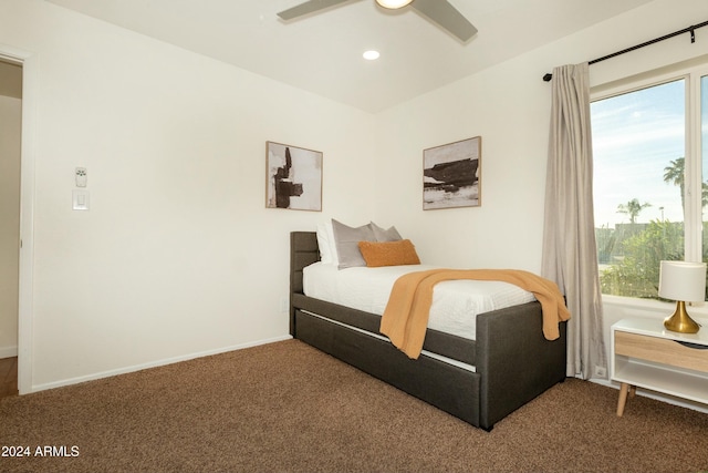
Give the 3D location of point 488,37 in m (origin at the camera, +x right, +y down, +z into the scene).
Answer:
(1.03, -1.53, 2.65)

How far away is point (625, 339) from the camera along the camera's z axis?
1953mm

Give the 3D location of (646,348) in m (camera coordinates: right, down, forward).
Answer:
(1.59, 0.61, 1.88)

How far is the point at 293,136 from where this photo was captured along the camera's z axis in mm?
3564

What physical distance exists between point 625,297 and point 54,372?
13.1 ft

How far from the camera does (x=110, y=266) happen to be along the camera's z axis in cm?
251

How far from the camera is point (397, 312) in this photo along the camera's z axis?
2.22 meters

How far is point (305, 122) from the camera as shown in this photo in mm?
3674

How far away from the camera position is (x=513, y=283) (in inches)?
86.3

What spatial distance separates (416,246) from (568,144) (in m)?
1.72

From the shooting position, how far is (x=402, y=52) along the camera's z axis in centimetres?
290

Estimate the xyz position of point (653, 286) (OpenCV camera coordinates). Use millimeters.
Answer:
(2065, 344, 2383)

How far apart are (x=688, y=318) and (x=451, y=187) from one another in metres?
2.00

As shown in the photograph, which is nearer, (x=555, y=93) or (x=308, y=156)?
(x=555, y=93)

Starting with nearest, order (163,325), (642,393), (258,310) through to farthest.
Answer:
(642,393), (163,325), (258,310)

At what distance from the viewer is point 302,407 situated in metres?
2.05

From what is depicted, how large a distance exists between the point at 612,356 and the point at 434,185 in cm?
213

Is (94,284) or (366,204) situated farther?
(366,204)

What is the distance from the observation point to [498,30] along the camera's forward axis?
101 inches

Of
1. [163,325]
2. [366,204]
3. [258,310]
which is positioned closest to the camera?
[163,325]

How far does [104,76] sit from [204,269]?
1.59 m

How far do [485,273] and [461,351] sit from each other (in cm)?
76
